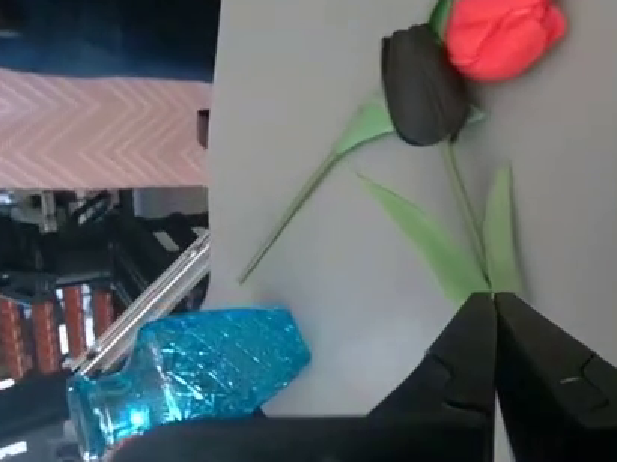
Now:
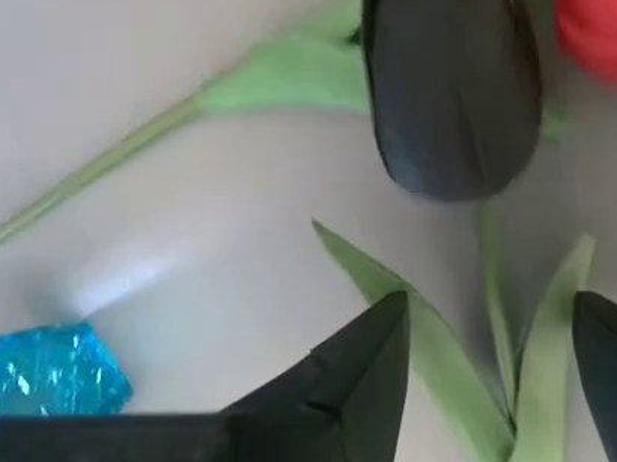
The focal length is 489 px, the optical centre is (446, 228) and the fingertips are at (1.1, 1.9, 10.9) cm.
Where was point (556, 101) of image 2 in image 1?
[476, 101]
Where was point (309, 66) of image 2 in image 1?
[374, 114]
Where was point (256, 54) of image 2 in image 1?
[355, 116]
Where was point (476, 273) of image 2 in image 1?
[453, 194]
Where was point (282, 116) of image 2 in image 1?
[370, 148]
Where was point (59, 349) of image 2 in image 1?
[267, 316]
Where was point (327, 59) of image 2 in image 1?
[379, 108]
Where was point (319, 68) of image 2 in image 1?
[378, 111]
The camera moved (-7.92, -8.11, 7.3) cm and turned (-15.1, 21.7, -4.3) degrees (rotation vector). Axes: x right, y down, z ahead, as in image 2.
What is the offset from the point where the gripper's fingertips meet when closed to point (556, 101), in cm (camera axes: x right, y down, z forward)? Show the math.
Same point in image 1: (476, 101)
Lens distortion: small
With the camera's turn undone = (476, 101) rotated by (15.1, -21.7, 4.3) degrees = (293, -67)
Parallax in x = 293 - 556 = -263 px
Pixels from centre = 293 - 446 = -153 px
Depth = (focal length * move right - pixels from centre * move ahead) / parallax = (489 * (-7.92) - (-153) * 7.3) / (-263) = (-3872.88 - (-1116.9)) / (-263) = -2755.98 / (-263) = 10.5 cm
Right of the camera = (x - centre x) * depth / focal length = (556 - 446) * 10.5 / 489 = 2.4 cm
Down from the camera = (y - centre y) * depth / focal length = (101 - 228) * 10.5 / 489 = -2.7 cm
From the fingertips = (right, down, depth) - fingertips = (2.4, -2.7, 10.5) - (1.1, 1.9, 10.9) = (1.3, -4.6, -0.4) cm
Between the fingers? no
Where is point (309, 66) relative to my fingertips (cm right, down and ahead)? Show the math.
Same point in image 1: (374, 114)
Lens distortion: small
With the camera's turn undone = (374, 114) rotated by (15.1, -21.7, 4.3) degrees = (157, -81)
Parallax in x = 157 - 309 = -152 px
Pixels from centre = 157 - 446 = -289 px
Depth = (focal length * move right - pixels from centre * move ahead) / parallax = (489 * (-7.92) - (-289) * 7.3) / (-152) = (-3872.88 - (-2109.7)) / (-152) = -1763.18 / (-152) = 11.6 cm
Right of the camera = (x - centre x) * depth / focal length = (309 - 446) * 11.6 / 489 = -3.2 cm
Down from the camera = (y - centre y) * depth / focal length = (66 - 228) * 11.6 / 489 = -3.8 cm
From the fingertips = (right, down, depth) - fingertips = (-3.2, -3.8, 11.6) - (1.1, 1.9, 10.9) = (-4.3, -5.7, 0.7) cm
Between the fingers? no
